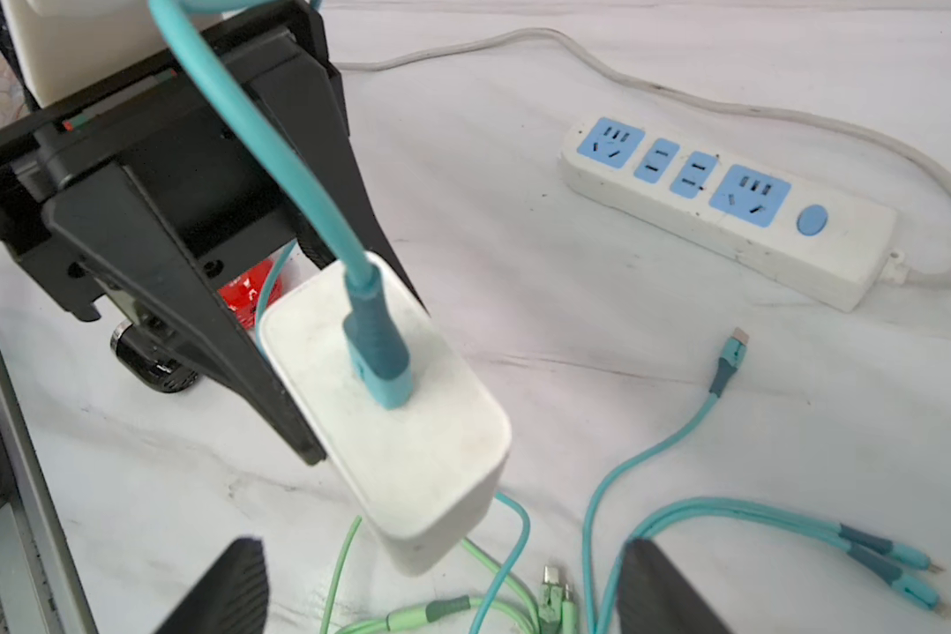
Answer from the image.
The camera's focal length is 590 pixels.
What's the depth of the power strip at (727, 208) in this frame?
0.344 m
Is the power strip at (727, 208) leftward or rightward of the gripper?
right
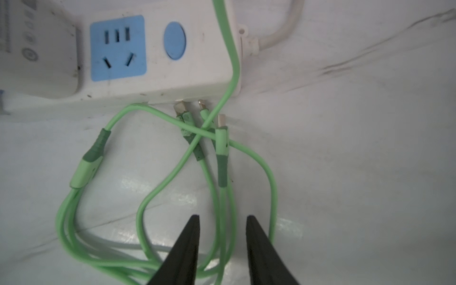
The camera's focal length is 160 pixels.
What's the depth of the power strip at (172, 61) in this frame?
0.088 m
Is the power strip at (172, 61) leftward or rightward of the gripper?
left
